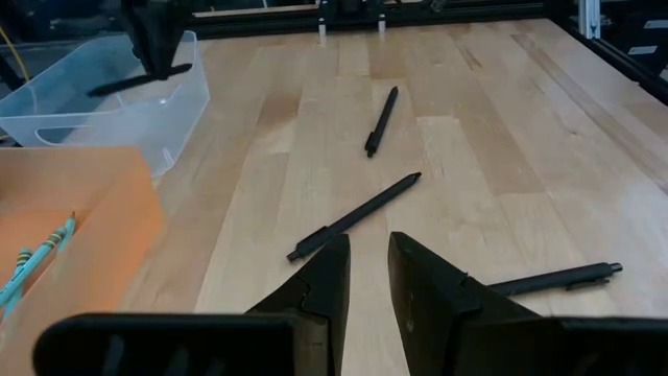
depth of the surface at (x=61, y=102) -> 14.9 in
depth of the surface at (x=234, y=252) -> 10.3 in
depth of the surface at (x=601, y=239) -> 9.7 in
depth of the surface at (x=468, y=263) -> 9.4 in
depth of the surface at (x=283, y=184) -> 12.4 in
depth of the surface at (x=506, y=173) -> 12.0 in
